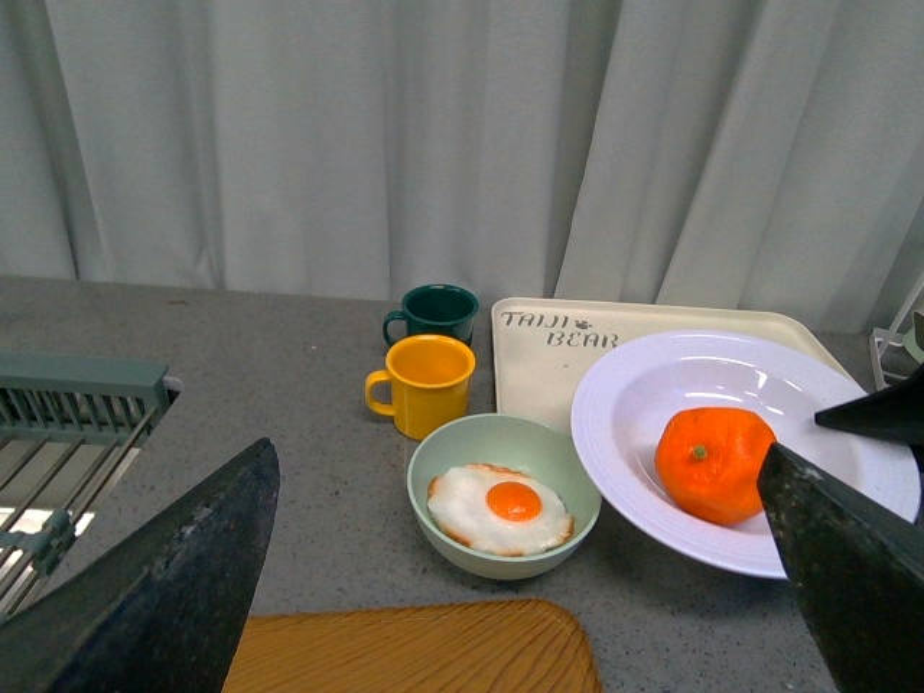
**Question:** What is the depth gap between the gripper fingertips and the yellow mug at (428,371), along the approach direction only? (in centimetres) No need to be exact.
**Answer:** 37 cm

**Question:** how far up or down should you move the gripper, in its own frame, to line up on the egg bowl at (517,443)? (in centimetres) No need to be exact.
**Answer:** 22 cm down

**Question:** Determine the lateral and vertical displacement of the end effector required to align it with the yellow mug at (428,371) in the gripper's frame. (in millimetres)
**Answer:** 40 mm left, then 211 mm down

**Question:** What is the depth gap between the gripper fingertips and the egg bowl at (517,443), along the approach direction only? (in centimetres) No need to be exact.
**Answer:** 28 cm

